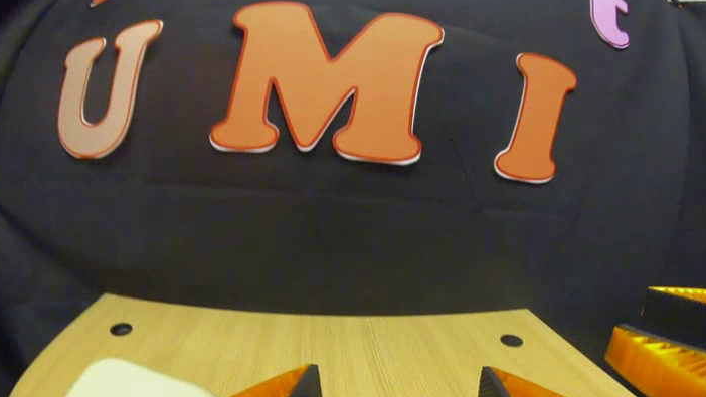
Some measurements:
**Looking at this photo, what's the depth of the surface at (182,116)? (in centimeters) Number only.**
54.8

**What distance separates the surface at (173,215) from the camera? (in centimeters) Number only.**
60.3

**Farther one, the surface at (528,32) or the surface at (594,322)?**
surface at (594,322)

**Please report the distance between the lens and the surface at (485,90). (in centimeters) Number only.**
57.3

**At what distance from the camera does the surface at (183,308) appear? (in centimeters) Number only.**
65.2

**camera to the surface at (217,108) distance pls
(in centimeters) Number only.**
55.0

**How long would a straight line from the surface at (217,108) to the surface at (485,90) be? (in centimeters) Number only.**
51.4

